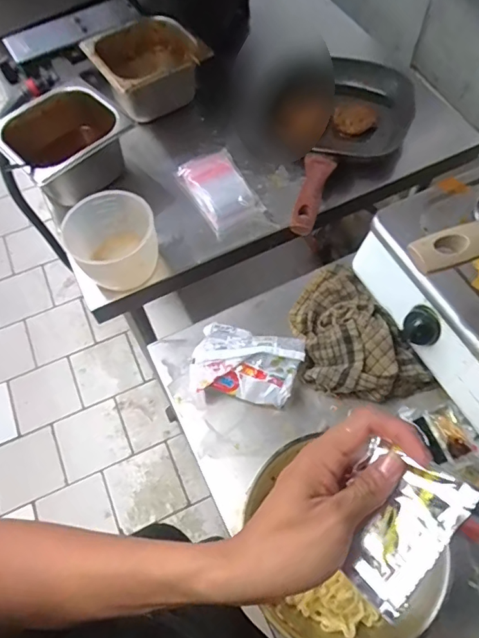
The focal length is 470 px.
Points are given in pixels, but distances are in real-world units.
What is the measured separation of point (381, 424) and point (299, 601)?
26.0 cm

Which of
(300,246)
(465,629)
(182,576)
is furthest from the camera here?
(300,246)

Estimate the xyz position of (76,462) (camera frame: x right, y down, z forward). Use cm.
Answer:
(-45.8, 40.5, 132.6)

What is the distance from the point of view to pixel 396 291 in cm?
57.5

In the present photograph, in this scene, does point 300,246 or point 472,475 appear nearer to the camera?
point 472,475

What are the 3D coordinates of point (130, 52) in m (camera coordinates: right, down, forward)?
(-0.188, -0.459, 0.810)

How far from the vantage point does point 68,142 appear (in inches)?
31.51

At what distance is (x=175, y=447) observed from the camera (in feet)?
4.355

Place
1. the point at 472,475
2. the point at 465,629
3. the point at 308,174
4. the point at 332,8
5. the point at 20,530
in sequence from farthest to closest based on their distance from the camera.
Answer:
the point at 332,8 → the point at 308,174 → the point at 472,475 → the point at 465,629 → the point at 20,530

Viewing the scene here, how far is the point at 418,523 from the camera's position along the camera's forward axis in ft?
0.919

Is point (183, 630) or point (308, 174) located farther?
point (308, 174)

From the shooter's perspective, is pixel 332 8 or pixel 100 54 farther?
pixel 332 8

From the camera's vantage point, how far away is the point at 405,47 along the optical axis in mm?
1020

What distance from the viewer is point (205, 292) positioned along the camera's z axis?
4.530 feet

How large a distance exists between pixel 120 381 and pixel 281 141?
3.054 ft

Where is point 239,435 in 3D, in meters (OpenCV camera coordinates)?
(0.000, 0.140, 0.567)

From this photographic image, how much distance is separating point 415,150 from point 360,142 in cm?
32.3

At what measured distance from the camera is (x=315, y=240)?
1.377 meters

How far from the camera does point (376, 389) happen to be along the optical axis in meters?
0.549

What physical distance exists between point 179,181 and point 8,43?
42.6cm

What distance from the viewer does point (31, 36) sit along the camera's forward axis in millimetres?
827

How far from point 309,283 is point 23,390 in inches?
45.52

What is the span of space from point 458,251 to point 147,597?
1.105ft
